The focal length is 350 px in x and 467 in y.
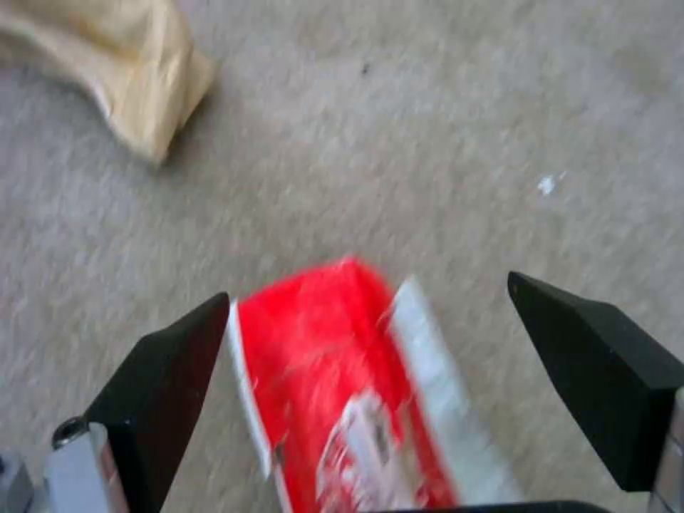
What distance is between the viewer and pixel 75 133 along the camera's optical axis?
22.3 cm

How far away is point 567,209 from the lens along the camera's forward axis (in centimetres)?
25.1

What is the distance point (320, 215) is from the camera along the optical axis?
0.728ft

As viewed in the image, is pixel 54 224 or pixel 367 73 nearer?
pixel 54 224

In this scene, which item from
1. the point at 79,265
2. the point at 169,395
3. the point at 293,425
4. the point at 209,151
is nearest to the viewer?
the point at 169,395

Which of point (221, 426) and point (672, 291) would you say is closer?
point (221, 426)

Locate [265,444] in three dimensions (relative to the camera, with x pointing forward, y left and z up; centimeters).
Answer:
(15.3, 3.3, -6.3)

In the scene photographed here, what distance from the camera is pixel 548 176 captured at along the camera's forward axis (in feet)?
0.862

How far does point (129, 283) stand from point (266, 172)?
9.4 cm

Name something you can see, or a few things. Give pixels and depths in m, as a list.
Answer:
- glossy red snack packet (342,399): 0.152 m

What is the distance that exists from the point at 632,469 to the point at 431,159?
197 mm

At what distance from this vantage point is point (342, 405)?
0.151 m

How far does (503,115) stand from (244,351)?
24.5cm

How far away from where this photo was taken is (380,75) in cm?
28.5

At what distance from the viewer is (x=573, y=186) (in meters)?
0.262

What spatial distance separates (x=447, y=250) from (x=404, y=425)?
0.313ft

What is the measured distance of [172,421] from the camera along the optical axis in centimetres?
8.9

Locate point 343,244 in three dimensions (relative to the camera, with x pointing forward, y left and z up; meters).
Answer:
(0.215, -0.001, 0.004)
